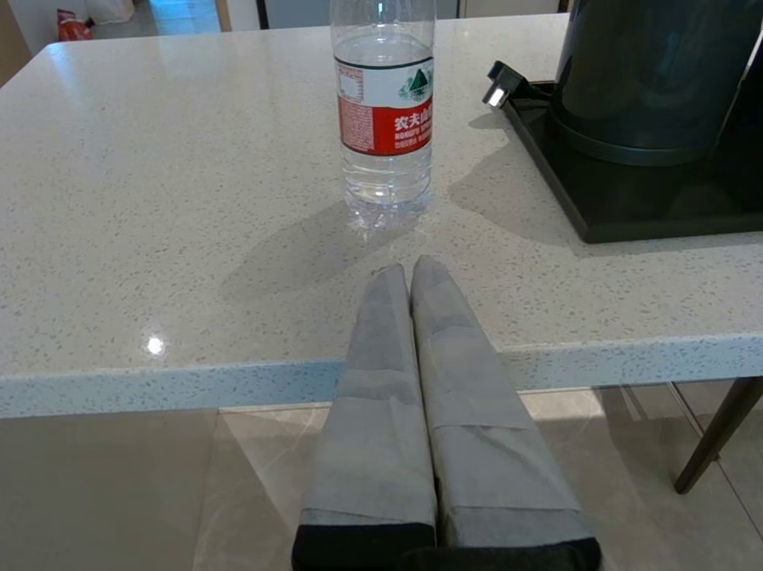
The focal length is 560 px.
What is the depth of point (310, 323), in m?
0.34
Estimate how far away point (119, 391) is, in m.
0.33
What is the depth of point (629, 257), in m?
0.38
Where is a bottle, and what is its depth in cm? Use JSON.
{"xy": [384, 28], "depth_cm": 31.7}
